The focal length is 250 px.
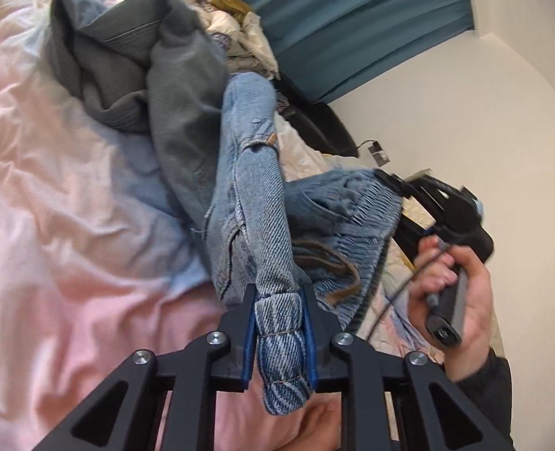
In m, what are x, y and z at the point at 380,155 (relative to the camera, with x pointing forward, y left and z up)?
(1.448, -0.668, 0.455)

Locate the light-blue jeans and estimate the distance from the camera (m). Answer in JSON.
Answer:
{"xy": [249, 195], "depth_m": 0.122}

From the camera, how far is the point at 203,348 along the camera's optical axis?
0.07 m

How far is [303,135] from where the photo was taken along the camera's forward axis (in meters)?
1.11

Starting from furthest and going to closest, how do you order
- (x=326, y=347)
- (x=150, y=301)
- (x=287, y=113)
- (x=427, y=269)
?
(x=287, y=113)
(x=427, y=269)
(x=150, y=301)
(x=326, y=347)

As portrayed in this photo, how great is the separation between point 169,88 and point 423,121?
1.66 m

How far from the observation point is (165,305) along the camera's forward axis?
17.9cm

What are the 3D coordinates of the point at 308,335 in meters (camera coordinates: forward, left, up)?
(0.086, -0.012, -0.041)

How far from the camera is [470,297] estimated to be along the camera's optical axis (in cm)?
17.2

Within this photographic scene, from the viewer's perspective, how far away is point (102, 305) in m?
0.13

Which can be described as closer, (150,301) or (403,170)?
(150,301)

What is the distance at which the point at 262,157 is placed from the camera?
0.13 m

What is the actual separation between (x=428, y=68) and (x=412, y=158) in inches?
33.06

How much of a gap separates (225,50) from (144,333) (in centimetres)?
99.5

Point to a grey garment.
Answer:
[132, 74]

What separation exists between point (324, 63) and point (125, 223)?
1778 mm

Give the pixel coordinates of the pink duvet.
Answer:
(56, 216)

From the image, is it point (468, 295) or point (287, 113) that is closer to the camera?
point (468, 295)

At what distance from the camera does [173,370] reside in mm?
64

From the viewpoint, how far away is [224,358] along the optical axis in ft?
0.23
